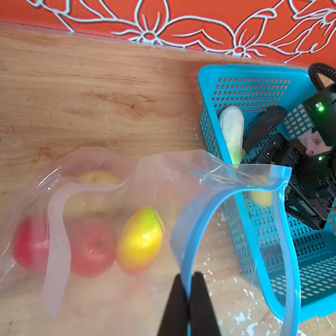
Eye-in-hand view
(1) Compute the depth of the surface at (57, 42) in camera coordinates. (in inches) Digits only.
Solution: 18.2
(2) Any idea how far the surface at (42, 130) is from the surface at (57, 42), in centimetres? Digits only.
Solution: 18.5
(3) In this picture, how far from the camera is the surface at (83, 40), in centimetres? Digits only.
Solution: 48.1
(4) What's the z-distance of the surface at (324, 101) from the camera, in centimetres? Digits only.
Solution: 23.6
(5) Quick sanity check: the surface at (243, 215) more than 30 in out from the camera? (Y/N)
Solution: N.
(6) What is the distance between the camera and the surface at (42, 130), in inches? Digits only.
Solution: 15.5
